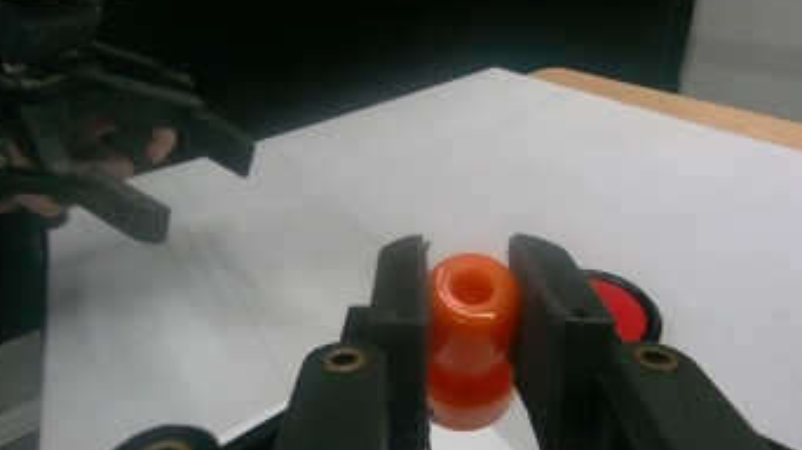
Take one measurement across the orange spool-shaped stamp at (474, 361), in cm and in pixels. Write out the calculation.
Physical span ~ 3.3 cm
Edge pixels: (474, 254), (474, 427)
Span in the image = 427 - 254 = 173 px
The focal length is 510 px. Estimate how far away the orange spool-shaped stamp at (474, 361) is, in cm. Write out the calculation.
Distance from the camera = focal length * physical span / span in the image = 510 * 3.3 / 173 = 9.7 cm
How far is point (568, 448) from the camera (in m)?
0.077
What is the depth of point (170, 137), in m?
0.289
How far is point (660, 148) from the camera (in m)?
0.402
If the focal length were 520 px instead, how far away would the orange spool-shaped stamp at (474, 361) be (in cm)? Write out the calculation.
Distance from the camera = focal length * physical span / span in the image = 520 * 3.3 / 173 = 9.9 cm
